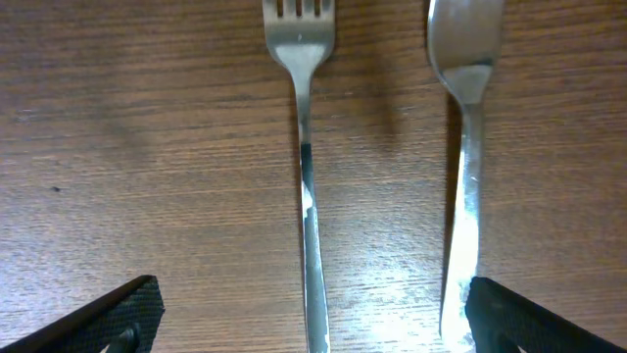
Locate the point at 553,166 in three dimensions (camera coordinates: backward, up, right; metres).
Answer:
(-0.131, 0.004, 0.101)

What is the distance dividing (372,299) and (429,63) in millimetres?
106

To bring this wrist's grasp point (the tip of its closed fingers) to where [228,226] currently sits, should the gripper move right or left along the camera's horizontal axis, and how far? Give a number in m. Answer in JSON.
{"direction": "left", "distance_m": 0.035}

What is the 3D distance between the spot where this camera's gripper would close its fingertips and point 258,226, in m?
0.049

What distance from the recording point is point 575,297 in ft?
0.497

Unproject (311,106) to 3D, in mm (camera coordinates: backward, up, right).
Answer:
(-121, 26, 0)

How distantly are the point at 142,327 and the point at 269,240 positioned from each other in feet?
0.202

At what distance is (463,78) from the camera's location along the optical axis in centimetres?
11.7

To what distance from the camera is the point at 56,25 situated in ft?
0.365

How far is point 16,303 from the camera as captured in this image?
14.7 cm

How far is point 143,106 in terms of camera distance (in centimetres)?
12.0

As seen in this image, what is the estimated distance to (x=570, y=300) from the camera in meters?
0.152

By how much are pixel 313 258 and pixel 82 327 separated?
0.091 m

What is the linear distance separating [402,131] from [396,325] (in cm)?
9.5

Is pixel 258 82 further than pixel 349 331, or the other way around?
pixel 349 331

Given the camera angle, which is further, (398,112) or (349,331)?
(349,331)

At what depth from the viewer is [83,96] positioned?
11.9 centimetres

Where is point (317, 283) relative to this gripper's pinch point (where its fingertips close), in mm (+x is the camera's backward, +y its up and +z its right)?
(-51, -15, 4)

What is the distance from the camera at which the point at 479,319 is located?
88mm

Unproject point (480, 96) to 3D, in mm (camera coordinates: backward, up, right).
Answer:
(-120, 30, 65)

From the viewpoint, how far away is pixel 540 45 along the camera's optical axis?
0.116 metres

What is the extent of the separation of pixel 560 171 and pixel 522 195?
0.018 m

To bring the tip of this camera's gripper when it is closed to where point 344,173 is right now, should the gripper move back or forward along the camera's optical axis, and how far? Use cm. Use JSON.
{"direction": "forward", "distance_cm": 3.5}

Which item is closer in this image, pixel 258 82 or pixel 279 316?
pixel 258 82

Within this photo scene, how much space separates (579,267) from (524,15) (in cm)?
11.6
